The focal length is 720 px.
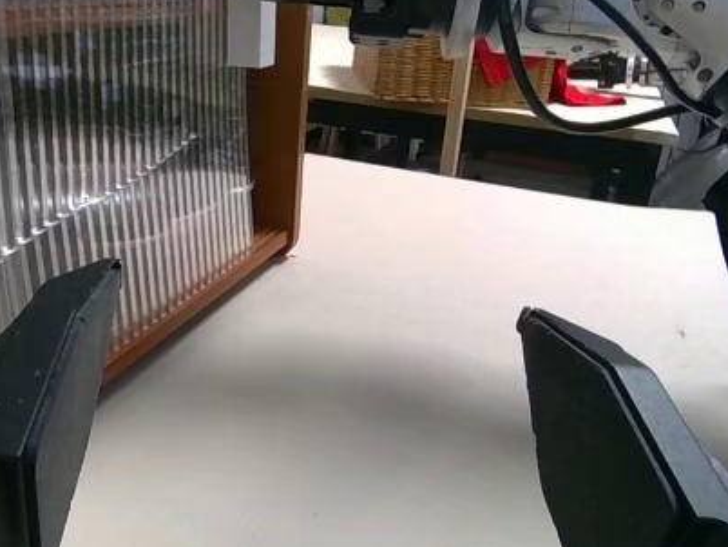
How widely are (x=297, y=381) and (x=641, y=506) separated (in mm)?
272

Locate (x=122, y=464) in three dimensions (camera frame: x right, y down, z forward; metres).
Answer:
(-0.096, 0.076, 0.276)

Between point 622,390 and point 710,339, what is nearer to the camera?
point 622,390

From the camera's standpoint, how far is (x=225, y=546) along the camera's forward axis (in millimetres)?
248

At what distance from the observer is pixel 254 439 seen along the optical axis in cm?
30.1

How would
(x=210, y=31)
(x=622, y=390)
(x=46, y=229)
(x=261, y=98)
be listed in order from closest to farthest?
(x=622, y=390) < (x=46, y=229) < (x=210, y=31) < (x=261, y=98)

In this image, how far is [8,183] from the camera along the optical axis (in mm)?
225

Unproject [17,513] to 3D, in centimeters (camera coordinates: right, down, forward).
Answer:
(-3.4, 2.4, 6.7)

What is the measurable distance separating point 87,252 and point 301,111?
0.638 ft

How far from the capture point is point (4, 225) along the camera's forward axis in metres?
0.227

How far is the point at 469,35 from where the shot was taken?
334 mm

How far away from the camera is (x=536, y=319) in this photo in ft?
0.364

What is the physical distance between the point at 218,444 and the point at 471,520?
10.5cm

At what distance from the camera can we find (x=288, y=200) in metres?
0.457

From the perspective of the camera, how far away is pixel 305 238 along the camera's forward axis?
0.505 meters

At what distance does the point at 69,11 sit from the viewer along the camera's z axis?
237mm

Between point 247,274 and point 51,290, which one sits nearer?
point 51,290

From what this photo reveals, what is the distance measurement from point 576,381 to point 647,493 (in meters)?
0.020

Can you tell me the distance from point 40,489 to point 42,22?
20.5cm

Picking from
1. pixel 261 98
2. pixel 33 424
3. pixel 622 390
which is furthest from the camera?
pixel 261 98

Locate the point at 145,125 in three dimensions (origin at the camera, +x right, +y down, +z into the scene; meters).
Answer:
(-0.093, -0.063, 0.295)

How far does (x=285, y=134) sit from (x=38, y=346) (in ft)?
1.228
